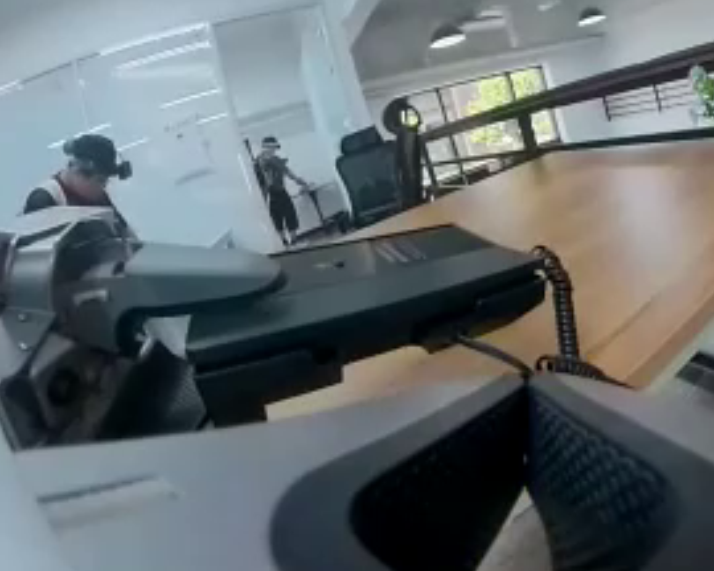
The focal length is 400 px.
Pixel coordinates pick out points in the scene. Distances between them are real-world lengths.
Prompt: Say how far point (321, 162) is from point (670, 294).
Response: ~392 cm

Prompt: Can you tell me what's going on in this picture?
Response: A gripper is close to a dark desk phone on a wooden table in a bright office, with people, a chair and glass walls in the background.

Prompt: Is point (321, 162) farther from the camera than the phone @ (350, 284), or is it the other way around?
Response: point (321, 162)

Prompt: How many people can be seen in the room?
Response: Two people can be seen.

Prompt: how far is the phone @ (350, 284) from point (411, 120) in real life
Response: ~187 cm

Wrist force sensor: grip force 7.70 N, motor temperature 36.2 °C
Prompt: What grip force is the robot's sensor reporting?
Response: The grip force is 7.70 N.

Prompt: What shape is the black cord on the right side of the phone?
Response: It is coiled like a spring.

